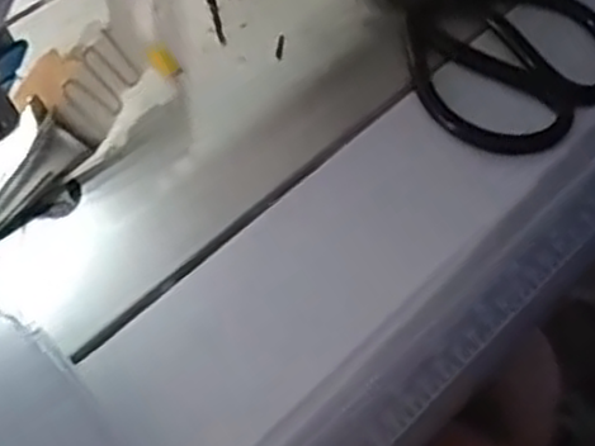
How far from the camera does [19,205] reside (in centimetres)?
42.0

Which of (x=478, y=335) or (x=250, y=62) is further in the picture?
(x=250, y=62)

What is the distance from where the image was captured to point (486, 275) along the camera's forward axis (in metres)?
0.393

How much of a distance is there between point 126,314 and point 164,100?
4.58 inches

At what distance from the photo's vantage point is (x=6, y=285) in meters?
0.404

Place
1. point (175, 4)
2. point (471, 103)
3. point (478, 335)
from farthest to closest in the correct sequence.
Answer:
1. point (175, 4)
2. point (471, 103)
3. point (478, 335)

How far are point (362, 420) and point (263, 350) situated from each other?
4.9 centimetres

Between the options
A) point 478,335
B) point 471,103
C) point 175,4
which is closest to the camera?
point 478,335

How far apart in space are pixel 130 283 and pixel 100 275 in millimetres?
13

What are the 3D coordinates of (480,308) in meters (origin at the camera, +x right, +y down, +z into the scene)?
(0.079, 0.037, 0.391)

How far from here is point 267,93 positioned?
0.453 metres

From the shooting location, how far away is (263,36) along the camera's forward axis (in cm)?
47.4

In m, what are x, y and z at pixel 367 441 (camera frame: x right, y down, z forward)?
(0.029, 0.087, 0.373)

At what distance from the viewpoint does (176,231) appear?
16.44 inches

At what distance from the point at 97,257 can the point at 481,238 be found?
0.167 meters

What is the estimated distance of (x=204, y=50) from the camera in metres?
0.470

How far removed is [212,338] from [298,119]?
0.389ft

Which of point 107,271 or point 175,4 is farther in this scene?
point 175,4

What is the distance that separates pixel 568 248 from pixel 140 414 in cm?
19.7

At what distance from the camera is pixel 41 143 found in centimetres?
41.1

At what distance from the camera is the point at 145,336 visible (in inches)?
15.38

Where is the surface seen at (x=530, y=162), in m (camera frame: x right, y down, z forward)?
(0.109, -0.028, 0.414)

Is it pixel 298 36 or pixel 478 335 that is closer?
pixel 478 335
